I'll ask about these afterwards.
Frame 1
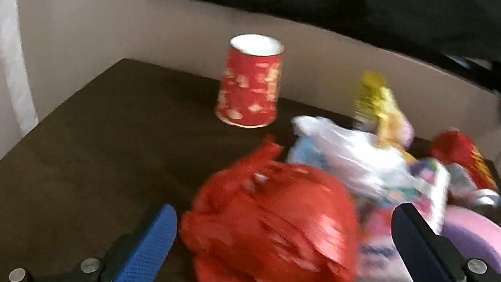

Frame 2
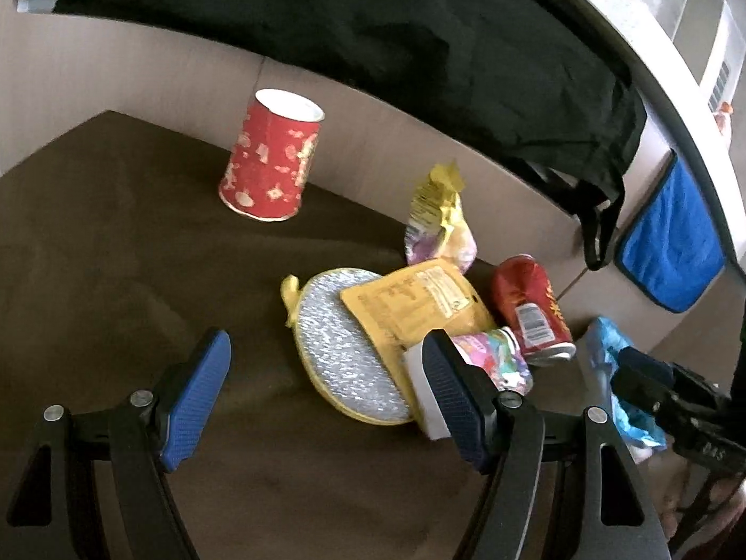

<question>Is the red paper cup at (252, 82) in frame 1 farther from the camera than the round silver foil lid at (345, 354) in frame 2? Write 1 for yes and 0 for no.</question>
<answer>1</answer>
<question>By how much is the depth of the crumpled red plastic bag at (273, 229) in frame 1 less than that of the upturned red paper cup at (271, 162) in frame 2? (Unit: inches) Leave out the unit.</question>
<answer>2.9</answer>
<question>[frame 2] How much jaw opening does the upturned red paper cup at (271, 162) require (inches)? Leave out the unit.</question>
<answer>2.2</answer>
